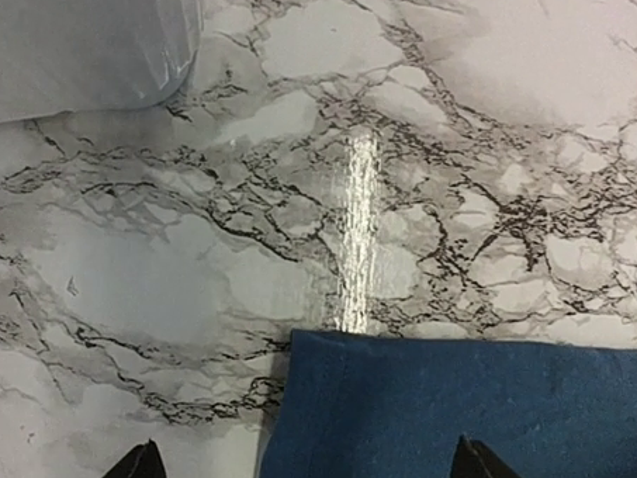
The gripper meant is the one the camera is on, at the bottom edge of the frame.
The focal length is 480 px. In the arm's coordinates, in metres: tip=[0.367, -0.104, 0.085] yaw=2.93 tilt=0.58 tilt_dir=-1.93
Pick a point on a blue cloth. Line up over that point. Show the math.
Blue cloth: at (627, 439)
Where the gripper would land: (290, 401)
Error right in the image ≈ 0.156 m
Error up in the image ≈ -0.038 m
Image right, in the arm's axes = (cos(yaw), sin(yaw)) = (cos(2.93), sin(2.93)) = (-0.978, 0.210)
Image up, in the arm's axes = (-sin(yaw), cos(yaw)) = (-0.210, -0.978)
Move = error right × image right + error up × image up = 0.156 × (-0.978, 0.210) + (-0.038) × (-0.210, -0.978) = (-0.145, 0.070) m
Target = tip + move = (0.367, -0.104) + (-0.145, 0.070) = (0.222, -0.034) m
Distance to move = √((-0.145)² + 0.070²) = 0.161 m
Already lined up (within 0.02 m)? 0.161 ≥ 0.02, so no
